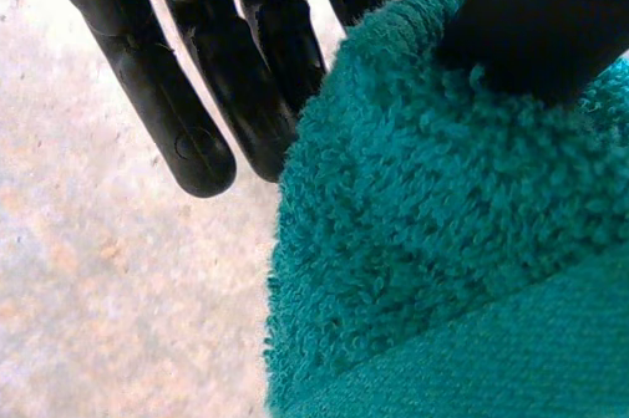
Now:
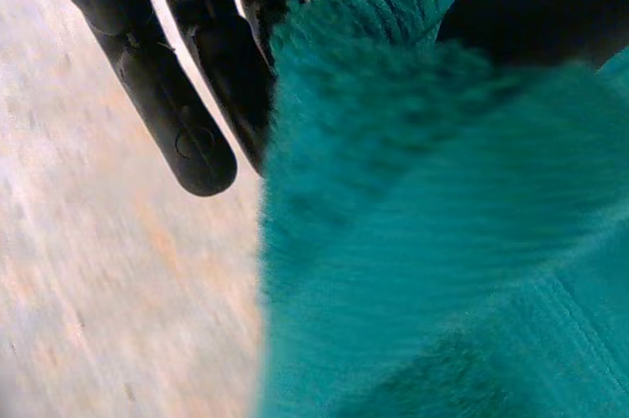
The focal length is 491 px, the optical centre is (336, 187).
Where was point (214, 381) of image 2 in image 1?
[18, 286]
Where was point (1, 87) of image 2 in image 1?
out of view
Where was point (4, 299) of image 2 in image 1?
out of view
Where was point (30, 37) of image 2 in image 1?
out of view
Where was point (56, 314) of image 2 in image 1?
out of view
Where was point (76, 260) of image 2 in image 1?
out of view
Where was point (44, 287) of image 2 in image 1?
out of view
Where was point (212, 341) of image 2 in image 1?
[15, 257]
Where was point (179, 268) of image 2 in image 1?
out of view
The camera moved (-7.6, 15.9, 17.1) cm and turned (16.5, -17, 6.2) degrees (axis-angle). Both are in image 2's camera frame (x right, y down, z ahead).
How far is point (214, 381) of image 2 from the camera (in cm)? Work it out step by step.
Match in image 1: (18, 286)
Lens distortion: small
Corrected for the turn = (18, 286) rotated by (-16.5, 17, -6.2) degrees = (193, 449)
Parallax in y = 449 - 381 = 68 px
Pixels from centre = 449 - 187 = 262 px
Depth = (focal length · move down - pixels from centre · move ahead) / parallax = (491 · 15.9 - 262 · 17.1) / 68 = (7806.9 - 4480.2) / 68 = 3326.7 / 68 = 48.9 cm
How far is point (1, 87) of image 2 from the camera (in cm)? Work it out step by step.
Match in image 1: out of view, so can't triangulate
Depth by eye ≈ 60.4 cm
